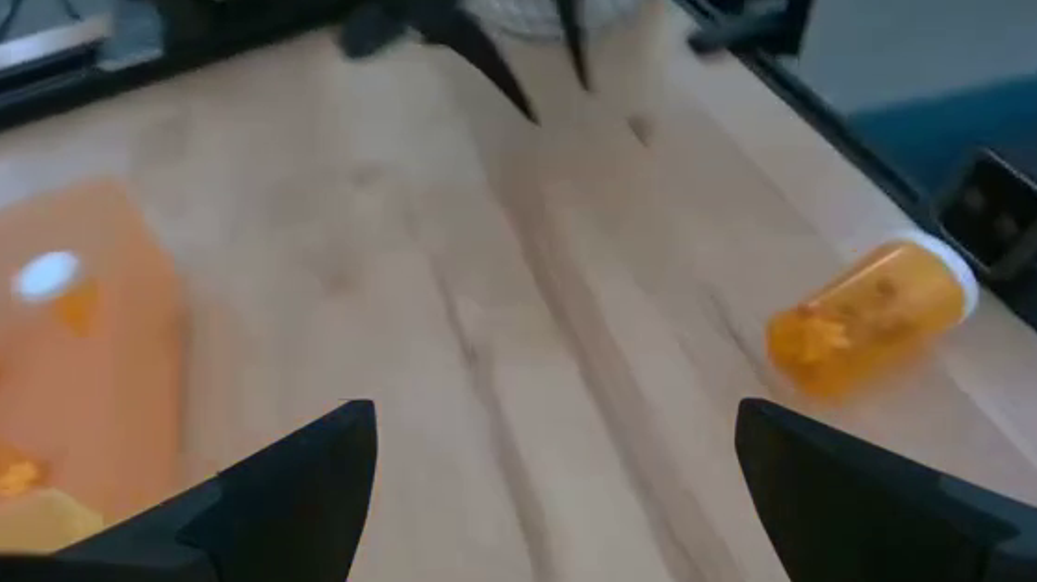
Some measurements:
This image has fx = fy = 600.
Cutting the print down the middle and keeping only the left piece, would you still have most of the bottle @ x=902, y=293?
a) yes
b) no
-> b
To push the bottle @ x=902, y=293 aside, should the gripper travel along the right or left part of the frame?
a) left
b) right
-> b
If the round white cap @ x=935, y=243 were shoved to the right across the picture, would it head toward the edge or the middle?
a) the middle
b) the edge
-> b
